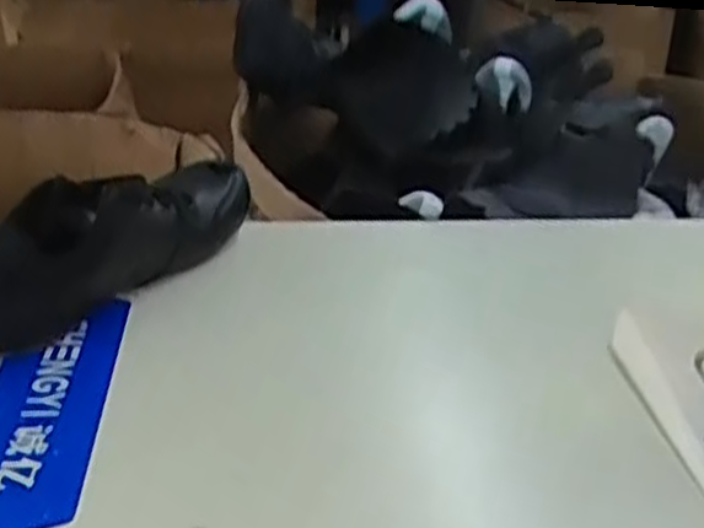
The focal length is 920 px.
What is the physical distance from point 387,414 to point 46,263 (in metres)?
0.332

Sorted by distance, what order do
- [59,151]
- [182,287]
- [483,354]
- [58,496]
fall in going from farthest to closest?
[59,151]
[483,354]
[182,287]
[58,496]

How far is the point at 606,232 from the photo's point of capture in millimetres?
804

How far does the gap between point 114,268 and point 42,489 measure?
0.195 metres

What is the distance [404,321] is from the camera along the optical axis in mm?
792

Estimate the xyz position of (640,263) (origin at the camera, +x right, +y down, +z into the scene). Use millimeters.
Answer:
(259, -1, 838)

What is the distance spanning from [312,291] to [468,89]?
0.413m

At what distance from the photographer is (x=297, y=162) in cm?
121.2

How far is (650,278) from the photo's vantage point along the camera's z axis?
2.832 feet

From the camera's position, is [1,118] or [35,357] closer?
[35,357]

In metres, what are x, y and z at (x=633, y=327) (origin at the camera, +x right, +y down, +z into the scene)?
(0.181, 0.041, 0.600)

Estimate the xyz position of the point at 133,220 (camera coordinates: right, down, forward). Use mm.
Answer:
(-154, -31, 638)

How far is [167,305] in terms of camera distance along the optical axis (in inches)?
27.86

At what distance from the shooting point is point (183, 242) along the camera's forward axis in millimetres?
686

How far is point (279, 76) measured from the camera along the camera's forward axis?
1.194m

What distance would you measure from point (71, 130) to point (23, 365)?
73.5 centimetres

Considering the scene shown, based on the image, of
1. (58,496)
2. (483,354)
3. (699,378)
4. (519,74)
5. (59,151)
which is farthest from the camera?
(59,151)

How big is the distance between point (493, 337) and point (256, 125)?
599mm

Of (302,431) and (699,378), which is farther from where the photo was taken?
(302,431)

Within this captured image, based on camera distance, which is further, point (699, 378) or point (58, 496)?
point (699, 378)

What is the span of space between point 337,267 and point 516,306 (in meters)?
0.163

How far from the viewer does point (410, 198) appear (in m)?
0.928

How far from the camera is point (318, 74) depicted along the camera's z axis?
116.9cm
